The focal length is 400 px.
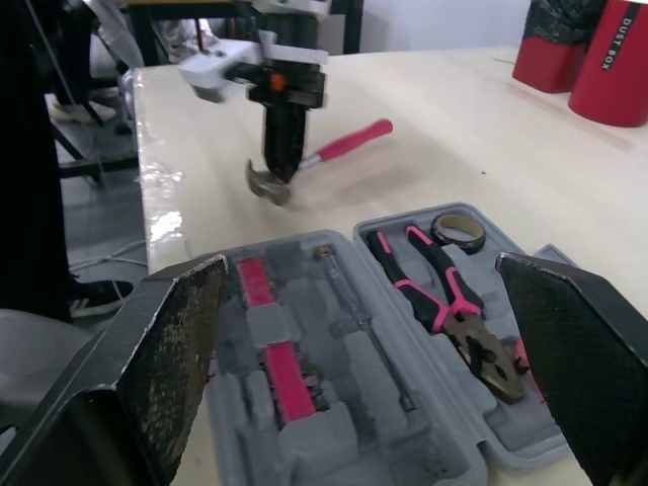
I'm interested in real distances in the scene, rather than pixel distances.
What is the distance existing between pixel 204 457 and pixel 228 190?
0.796ft

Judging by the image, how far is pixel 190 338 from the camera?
0.247 ft

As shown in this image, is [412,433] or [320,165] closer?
[412,433]

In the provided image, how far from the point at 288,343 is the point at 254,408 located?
4.2cm

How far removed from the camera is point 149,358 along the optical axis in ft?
0.199

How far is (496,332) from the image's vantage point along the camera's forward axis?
9.84 inches

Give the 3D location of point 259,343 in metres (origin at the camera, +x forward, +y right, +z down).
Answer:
(0.230, -0.038, 0.058)

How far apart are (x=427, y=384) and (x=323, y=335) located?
71 millimetres

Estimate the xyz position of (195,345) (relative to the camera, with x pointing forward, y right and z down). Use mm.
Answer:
(77, -25, 20)

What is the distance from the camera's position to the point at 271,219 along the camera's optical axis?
0.355m

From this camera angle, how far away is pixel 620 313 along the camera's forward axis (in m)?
0.064

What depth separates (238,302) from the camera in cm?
26.4

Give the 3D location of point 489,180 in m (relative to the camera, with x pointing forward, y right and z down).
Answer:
(0.427, 0.178, -0.069)

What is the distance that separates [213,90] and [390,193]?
0.196m

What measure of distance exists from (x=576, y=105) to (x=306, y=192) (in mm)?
464

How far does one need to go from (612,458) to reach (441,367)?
16.5 cm

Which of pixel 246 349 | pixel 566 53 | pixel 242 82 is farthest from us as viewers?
pixel 566 53

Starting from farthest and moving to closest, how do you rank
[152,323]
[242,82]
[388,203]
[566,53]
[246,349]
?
[566,53], [388,203], [242,82], [246,349], [152,323]

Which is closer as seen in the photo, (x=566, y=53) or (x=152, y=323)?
(x=152, y=323)

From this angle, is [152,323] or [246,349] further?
[246,349]

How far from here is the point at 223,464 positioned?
0.596 feet

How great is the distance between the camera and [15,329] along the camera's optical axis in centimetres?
34.3

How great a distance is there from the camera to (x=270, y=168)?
1.183 feet
